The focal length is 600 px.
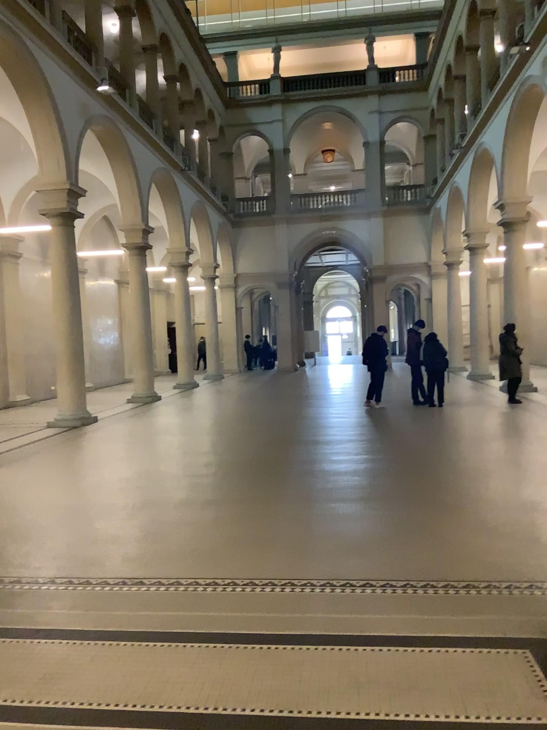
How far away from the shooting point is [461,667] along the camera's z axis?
281cm

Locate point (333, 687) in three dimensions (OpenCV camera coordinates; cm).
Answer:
(27, 146, 267)

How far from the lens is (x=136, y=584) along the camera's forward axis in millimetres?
3873

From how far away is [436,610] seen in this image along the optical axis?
11.1 ft

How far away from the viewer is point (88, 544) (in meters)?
4.51

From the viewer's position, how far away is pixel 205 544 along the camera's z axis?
451cm

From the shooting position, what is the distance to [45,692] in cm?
272

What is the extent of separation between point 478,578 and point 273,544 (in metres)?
1.47

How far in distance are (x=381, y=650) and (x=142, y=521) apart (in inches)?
99.9

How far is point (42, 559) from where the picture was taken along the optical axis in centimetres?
428

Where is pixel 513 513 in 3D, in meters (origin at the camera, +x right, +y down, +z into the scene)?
(1.89, 1.23, 4.76)

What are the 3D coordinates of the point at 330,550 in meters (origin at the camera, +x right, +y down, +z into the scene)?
(0.42, 1.38, 4.33)

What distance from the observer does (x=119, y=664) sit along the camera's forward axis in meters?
2.95

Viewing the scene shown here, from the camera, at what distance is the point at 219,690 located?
2680mm
